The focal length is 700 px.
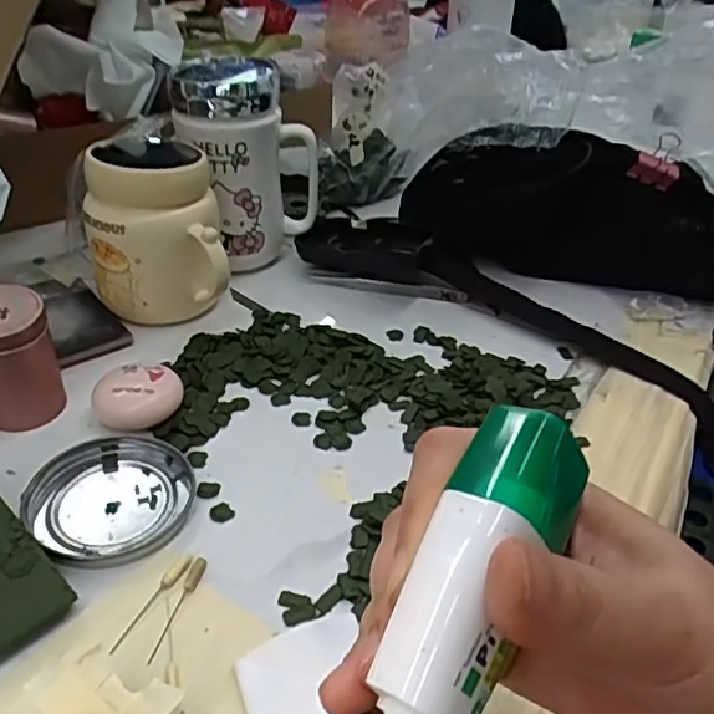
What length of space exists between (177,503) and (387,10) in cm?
68.7

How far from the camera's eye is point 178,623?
0.29m

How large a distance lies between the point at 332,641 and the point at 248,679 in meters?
0.04

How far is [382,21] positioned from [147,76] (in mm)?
365

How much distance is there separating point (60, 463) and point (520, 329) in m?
0.31

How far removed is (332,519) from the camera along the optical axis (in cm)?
34.6

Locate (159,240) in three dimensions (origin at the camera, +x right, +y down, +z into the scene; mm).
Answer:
(-123, -73, 435)

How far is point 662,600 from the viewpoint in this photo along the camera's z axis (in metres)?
0.16

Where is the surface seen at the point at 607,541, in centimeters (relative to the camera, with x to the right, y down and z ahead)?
(6.8, 5.0, 18.9)

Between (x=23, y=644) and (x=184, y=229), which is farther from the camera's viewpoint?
(x=184, y=229)

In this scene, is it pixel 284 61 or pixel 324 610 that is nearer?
pixel 324 610

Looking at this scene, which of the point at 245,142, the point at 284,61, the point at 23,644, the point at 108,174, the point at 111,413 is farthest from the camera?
the point at 284,61

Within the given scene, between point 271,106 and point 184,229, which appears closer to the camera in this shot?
point 184,229

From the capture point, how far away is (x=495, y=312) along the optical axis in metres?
0.50

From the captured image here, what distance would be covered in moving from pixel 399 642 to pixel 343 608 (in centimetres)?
16.0

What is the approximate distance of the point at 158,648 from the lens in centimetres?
28.6

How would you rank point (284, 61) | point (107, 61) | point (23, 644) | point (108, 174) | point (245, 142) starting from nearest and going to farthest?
point (23, 644) → point (108, 174) → point (245, 142) → point (107, 61) → point (284, 61)

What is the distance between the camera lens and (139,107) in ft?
1.91

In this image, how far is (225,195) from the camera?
493mm

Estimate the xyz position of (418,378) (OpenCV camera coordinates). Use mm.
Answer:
(39, 14, 436)

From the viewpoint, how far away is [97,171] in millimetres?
423

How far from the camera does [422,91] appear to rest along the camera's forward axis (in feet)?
2.24

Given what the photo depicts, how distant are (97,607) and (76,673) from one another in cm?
5.7
